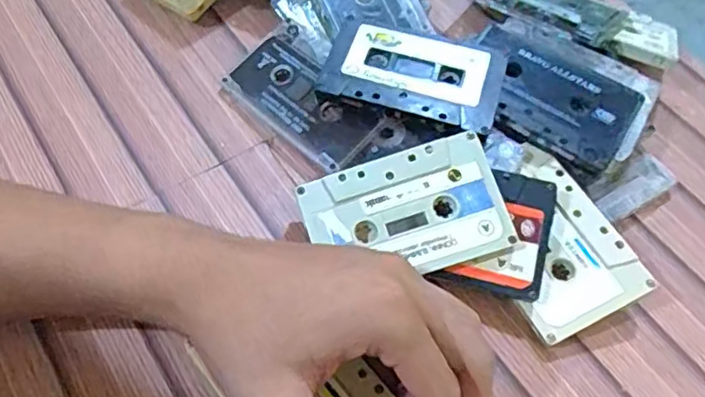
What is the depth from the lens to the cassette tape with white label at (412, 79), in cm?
35.4
